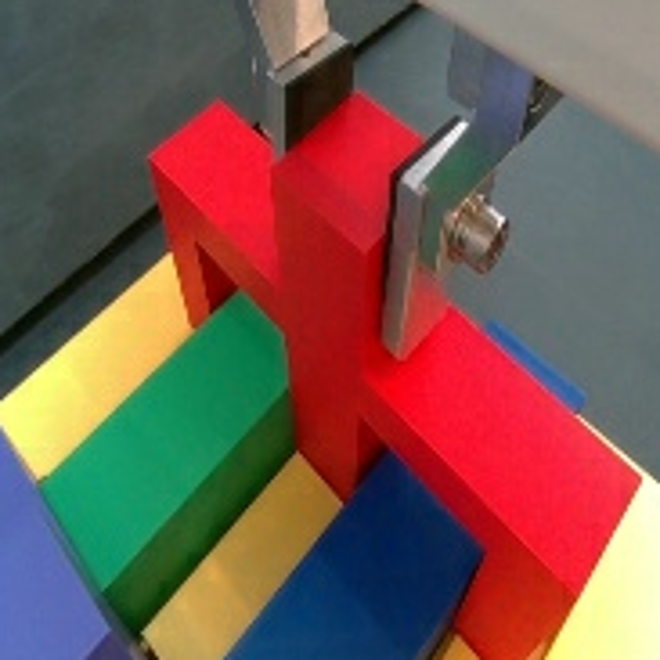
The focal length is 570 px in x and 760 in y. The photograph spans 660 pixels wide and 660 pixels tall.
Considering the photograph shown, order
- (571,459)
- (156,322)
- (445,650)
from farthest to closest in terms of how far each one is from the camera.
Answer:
(156,322), (445,650), (571,459)

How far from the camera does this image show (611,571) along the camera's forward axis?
0.181 meters

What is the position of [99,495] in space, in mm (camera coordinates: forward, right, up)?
(170, -71, -38)

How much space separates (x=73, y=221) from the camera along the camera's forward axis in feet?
1.046

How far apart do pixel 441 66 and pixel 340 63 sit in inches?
12.04

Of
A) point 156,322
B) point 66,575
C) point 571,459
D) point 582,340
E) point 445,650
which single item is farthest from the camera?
point 582,340

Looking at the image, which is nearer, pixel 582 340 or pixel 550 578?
pixel 550 578

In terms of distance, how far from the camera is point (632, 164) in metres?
0.359

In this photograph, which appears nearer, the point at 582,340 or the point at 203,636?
the point at 203,636

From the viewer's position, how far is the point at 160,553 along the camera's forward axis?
0.557ft

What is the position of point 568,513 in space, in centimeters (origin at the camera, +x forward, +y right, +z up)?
(12.6, 5.4, -3.1)

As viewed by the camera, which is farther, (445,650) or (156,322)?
(156,322)

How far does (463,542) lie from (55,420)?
6.17 inches

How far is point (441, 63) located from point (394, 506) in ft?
1.043

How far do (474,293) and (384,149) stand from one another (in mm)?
190

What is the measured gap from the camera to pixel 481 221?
112 mm

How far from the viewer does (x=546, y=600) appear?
126mm

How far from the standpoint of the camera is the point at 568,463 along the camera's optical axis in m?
0.132

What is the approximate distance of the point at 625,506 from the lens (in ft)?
0.416

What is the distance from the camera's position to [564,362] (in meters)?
0.288

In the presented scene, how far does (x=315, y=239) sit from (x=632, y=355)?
0.742ft

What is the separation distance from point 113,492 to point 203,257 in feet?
0.218

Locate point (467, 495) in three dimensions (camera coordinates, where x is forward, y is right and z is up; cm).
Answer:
(13.2, 3.2, -2.9)
